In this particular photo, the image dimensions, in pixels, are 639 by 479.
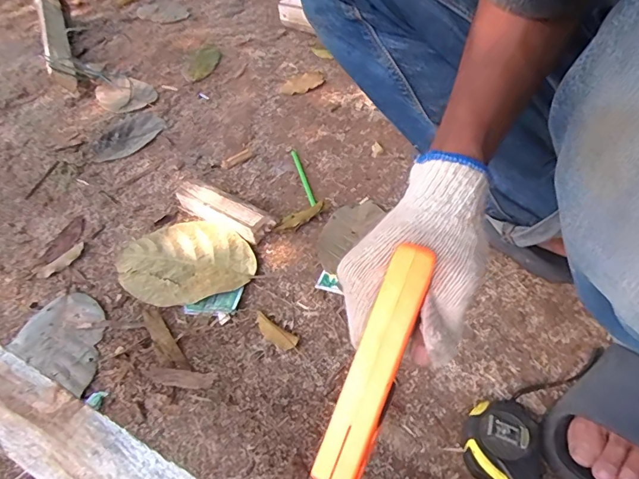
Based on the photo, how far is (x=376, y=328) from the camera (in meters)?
0.251

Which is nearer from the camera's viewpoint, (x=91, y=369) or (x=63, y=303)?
(x=91, y=369)

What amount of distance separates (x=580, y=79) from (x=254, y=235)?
1.679ft

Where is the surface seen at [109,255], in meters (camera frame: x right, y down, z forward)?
(-0.307, 0.023, 0.650)

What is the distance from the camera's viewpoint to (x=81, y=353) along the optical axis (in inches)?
21.17

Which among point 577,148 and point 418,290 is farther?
point 418,290

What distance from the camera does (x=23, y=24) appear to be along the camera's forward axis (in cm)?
122.1

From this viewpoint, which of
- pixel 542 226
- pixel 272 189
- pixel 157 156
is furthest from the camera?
pixel 157 156

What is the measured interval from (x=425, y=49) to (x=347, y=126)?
40.7 cm

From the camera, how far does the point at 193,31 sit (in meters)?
1.172

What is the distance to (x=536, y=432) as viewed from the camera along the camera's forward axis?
0.405m

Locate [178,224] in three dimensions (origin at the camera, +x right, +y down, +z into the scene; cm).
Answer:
(-21.5, -2.2, 68.1)

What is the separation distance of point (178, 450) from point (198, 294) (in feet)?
0.627

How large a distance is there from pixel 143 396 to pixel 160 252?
0.697 feet

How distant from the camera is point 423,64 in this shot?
0.434 metres

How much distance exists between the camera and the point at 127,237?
67.3 centimetres

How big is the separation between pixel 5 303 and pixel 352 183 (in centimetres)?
52.2

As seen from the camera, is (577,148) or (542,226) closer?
(577,148)

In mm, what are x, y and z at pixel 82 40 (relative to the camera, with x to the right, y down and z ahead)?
(-591, -499, 1114)

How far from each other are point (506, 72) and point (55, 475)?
1.377ft

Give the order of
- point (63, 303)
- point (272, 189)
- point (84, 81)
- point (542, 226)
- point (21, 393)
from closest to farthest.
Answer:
point (21, 393) < point (542, 226) < point (63, 303) < point (272, 189) < point (84, 81)

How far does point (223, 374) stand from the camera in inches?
20.10

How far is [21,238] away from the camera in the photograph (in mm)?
679
